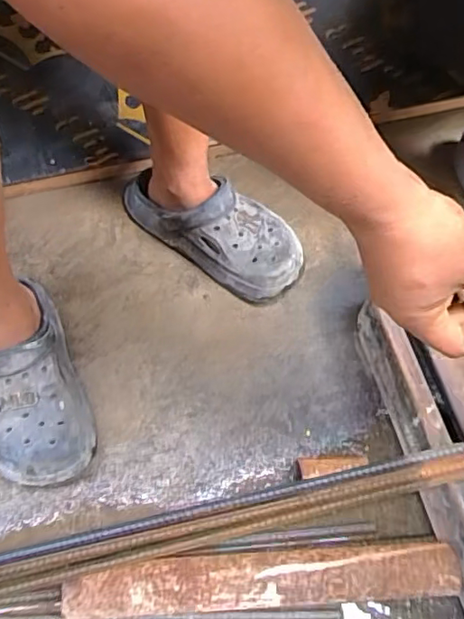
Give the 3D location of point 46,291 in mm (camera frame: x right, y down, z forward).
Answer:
(-252, -24, 747)

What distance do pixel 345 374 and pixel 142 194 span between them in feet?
1.222

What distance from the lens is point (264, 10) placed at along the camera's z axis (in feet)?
0.820

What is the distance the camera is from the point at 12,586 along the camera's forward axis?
0.542m

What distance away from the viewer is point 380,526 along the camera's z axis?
632 mm

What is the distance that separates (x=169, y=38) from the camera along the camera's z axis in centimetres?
22.8

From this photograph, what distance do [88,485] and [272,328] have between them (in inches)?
11.67

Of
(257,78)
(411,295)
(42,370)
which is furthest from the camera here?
(42,370)

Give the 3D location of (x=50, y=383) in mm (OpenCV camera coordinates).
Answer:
(-206, 83, 627)

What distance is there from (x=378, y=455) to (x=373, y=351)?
4.77 inches

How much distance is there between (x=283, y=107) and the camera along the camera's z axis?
27.0 cm

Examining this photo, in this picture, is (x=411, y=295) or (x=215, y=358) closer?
(x=411, y=295)

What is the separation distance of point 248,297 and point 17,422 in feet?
1.051

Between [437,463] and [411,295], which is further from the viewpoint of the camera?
[437,463]

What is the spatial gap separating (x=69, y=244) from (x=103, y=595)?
462 millimetres

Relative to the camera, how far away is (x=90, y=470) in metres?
0.643

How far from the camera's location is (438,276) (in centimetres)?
34.7

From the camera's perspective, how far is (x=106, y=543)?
21.69 inches

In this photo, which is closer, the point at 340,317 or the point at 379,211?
the point at 379,211

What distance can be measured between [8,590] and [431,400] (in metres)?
0.471

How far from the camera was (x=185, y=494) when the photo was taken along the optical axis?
0.639 meters

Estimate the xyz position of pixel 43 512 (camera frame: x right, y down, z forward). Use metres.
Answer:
(-0.211, 0.227, 0.625)

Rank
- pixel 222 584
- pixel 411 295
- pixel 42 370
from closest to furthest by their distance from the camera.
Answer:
pixel 411 295 → pixel 222 584 → pixel 42 370
